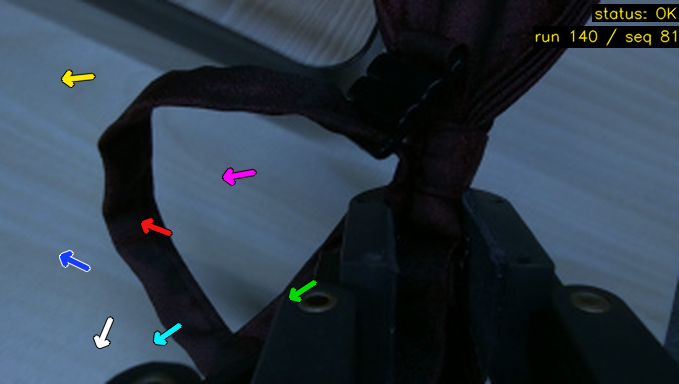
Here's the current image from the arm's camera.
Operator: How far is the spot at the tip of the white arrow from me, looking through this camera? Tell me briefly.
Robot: I'd estimate 16.4 cm.
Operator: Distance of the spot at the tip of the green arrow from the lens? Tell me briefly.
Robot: Looks like 7.3 cm.
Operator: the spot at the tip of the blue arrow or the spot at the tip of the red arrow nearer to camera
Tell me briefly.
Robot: The nearer one is the spot at the tip of the red arrow.
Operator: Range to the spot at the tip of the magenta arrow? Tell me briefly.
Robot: I'd estimate 18.2 cm.
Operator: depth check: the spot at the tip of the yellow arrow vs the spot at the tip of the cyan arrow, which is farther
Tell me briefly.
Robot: Probably the spot at the tip of the yellow arrow.
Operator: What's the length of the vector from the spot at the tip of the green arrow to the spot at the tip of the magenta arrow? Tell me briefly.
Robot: Approximately 11.7 cm.
